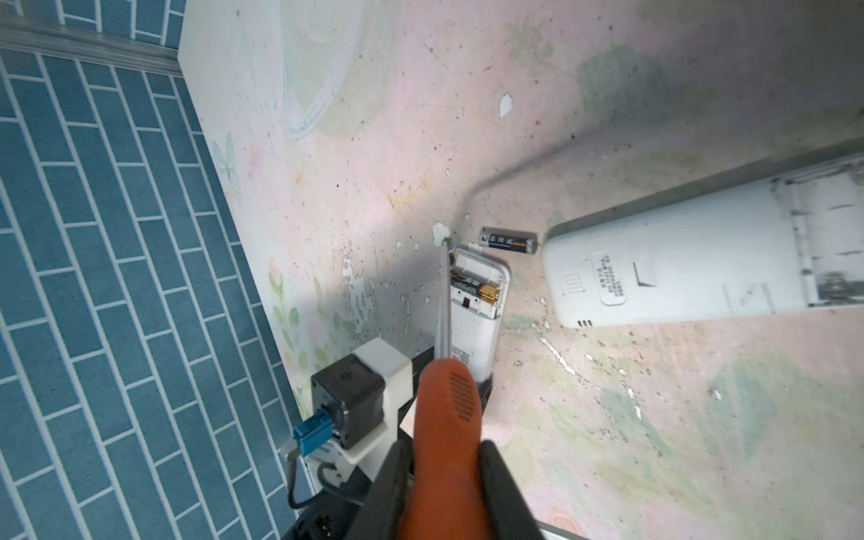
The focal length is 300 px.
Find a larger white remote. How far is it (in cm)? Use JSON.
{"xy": [677, 261], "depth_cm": 14.5}
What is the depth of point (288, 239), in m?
0.446
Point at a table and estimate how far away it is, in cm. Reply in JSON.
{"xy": [594, 396], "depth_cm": 20.5}
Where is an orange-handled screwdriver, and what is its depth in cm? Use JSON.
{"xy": [444, 411], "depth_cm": 8.8}
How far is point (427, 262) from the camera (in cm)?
27.4
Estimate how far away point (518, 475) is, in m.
0.268
